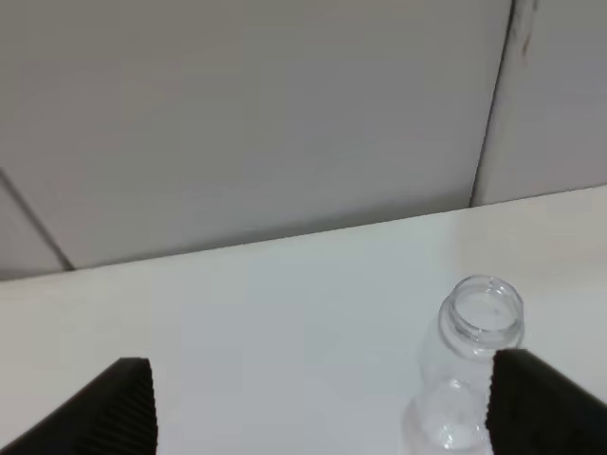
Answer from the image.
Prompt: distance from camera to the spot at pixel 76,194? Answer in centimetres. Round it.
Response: 51 cm

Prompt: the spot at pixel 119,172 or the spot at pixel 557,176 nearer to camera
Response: The spot at pixel 119,172

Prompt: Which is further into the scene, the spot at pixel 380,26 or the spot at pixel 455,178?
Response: The spot at pixel 455,178

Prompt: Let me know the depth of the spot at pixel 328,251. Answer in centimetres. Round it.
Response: 58 cm

